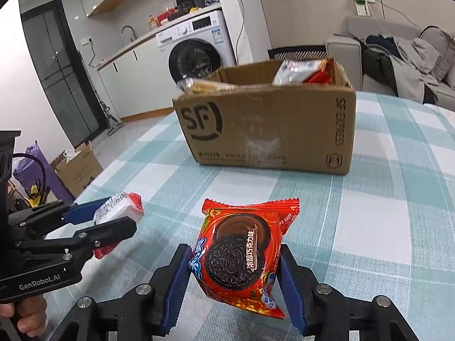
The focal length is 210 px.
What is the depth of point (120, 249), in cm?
23.4
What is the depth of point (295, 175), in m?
0.25
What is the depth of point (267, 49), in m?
1.53
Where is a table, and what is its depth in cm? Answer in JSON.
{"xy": [308, 207], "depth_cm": 21.4}
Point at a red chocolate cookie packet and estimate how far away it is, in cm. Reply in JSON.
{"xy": [239, 256], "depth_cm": 9.8}
